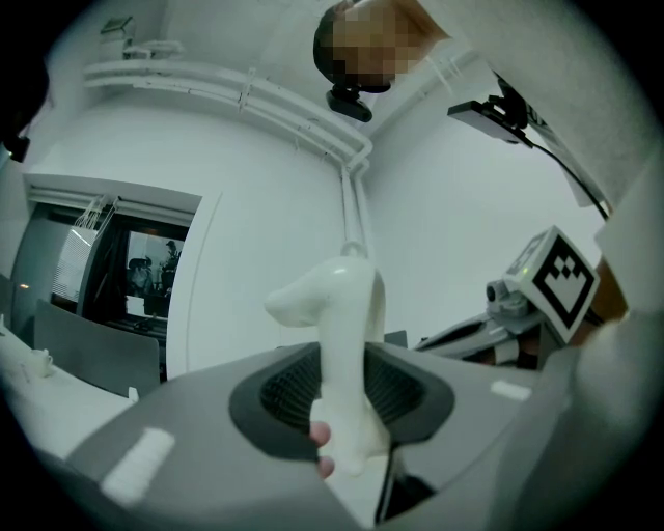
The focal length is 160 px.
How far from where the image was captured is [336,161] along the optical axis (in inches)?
55.43

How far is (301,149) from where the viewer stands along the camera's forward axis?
118.6 centimetres

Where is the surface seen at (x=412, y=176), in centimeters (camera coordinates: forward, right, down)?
(105.1, 62.7, -69.9)

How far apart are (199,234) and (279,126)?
1.16 meters

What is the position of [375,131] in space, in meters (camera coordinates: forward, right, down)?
(1.341, 0.458, -1.448)

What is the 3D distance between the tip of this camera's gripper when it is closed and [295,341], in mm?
789

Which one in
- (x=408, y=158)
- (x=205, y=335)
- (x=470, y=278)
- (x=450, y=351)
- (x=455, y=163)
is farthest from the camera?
(x=408, y=158)

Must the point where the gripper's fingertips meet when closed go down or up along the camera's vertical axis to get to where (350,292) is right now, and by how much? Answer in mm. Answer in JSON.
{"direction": "up", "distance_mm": 35}

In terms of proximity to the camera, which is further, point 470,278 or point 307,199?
point 307,199

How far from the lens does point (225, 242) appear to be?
0.71 meters

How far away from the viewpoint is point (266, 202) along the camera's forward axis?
0.89 meters

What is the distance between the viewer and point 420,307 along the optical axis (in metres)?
0.91

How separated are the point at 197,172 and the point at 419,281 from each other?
1.54 metres

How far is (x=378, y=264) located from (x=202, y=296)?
3.727 feet

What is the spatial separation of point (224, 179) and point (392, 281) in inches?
51.10

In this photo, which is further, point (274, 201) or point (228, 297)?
point (274, 201)

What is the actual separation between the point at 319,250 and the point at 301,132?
1.12m

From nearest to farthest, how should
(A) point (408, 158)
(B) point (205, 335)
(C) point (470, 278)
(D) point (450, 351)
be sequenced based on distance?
1. (D) point (450, 351)
2. (B) point (205, 335)
3. (C) point (470, 278)
4. (A) point (408, 158)

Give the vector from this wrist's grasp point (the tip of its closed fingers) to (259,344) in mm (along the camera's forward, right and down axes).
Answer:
(574, -365, 337)

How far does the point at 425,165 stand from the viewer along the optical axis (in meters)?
0.97

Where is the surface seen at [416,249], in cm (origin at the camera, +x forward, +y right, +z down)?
(98.7, 57.3, -11.2)

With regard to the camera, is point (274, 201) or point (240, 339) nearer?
point (240, 339)

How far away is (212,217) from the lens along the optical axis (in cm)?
69.1

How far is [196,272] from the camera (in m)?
0.60

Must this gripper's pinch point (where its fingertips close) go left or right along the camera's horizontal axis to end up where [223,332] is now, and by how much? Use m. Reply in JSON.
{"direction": "left", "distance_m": 0.511}

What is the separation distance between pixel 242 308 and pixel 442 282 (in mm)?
1125

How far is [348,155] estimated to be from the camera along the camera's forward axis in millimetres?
1327
